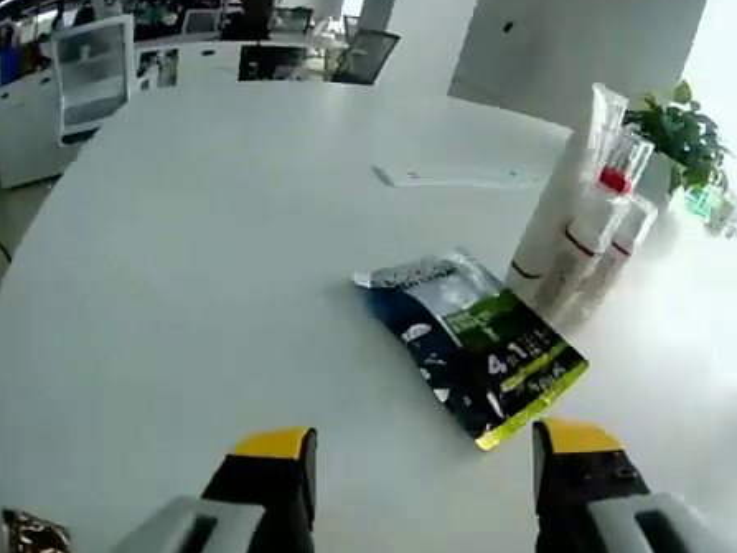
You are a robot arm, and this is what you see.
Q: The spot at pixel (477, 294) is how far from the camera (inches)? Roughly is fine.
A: 10 inches.
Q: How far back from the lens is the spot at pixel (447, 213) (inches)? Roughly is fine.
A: 15 inches.
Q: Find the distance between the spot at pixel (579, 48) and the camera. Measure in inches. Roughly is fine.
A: 75 inches.
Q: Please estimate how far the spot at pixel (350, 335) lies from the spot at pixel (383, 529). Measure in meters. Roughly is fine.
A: 0.12 meters.
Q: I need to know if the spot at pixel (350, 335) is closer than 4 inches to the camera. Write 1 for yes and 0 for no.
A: 0
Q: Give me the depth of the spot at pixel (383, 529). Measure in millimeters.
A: 135 millimeters.
